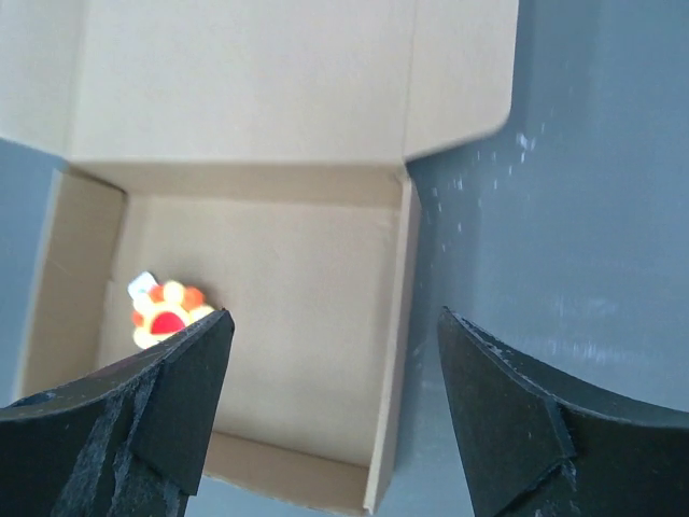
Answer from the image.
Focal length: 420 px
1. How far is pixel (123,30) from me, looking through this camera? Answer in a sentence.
From the viewpoint of this photo, pixel (123,30) is 298 mm away.
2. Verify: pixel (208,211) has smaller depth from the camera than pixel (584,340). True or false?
False
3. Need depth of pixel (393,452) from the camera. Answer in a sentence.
The distance from the camera to pixel (393,452) is 269 mm.
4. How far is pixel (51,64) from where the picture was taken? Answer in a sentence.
The depth of pixel (51,64) is 306 mm.
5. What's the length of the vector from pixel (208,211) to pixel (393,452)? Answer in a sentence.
A straight line from pixel (208,211) to pixel (393,452) would be 226 mm long.
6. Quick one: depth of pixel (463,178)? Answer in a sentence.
The depth of pixel (463,178) is 286 mm.
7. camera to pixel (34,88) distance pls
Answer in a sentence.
The camera is separated from pixel (34,88) by 304 mm.
